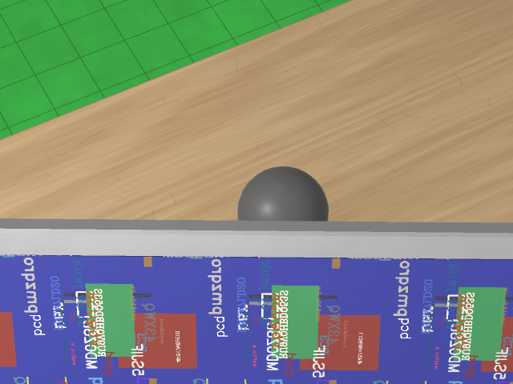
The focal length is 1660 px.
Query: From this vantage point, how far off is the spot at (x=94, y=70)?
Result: 1.907 m.
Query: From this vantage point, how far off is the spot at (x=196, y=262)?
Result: 0.517 m.
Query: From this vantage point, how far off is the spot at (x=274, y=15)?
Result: 1.955 m.
